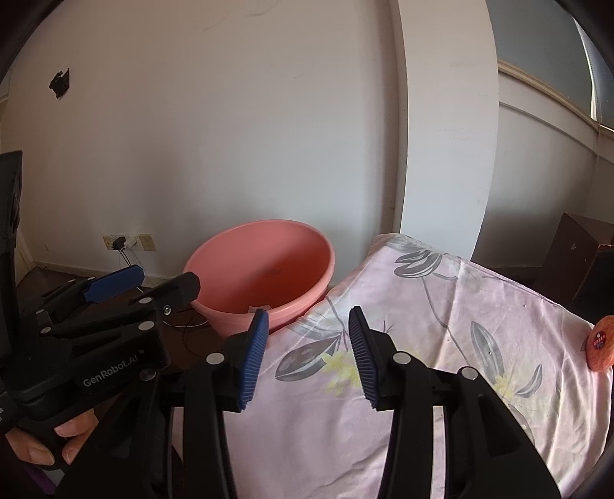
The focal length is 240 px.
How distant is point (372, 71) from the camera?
18.92 inches

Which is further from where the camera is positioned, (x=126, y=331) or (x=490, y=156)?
(x=490, y=156)

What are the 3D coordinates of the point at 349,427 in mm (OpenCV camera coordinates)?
(36, 154, 165)

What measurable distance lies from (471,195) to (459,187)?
48 millimetres

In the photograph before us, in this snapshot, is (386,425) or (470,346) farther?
(470,346)

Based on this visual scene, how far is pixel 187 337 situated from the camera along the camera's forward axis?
2.654 feet

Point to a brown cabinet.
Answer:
[576, 250]

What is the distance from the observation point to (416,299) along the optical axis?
28.8cm

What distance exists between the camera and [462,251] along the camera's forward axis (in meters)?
0.631

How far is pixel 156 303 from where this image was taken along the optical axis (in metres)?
0.101

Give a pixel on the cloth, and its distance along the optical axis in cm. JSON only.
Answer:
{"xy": [441, 326], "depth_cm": 24.4}

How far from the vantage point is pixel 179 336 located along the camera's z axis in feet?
2.660

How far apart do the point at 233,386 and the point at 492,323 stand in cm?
31.4

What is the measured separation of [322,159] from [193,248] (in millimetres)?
622

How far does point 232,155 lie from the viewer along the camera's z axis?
0.664 meters

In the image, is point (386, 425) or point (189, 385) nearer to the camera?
point (189, 385)

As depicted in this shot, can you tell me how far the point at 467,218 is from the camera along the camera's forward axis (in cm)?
57.0

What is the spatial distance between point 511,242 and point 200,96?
4.574 feet

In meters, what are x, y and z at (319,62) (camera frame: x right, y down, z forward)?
(0.027, -0.514, 0.483)
